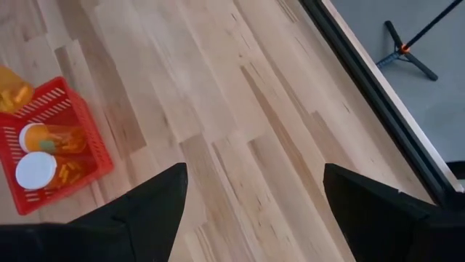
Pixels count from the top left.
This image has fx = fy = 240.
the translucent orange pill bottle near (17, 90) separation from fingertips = 28 cm
